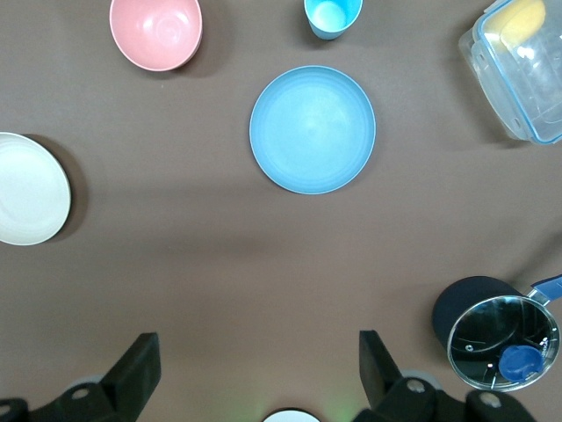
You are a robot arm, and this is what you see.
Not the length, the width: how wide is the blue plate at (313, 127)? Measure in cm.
Maybe 20.0 cm.
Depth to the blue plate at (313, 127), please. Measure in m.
The blue plate at (313, 127) sits about 0.552 m away.
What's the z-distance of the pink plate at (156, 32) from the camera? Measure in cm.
The pink plate at (156, 32) sits about 52.5 cm away.
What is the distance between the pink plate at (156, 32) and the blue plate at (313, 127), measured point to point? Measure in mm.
Around 284 mm, point to point.
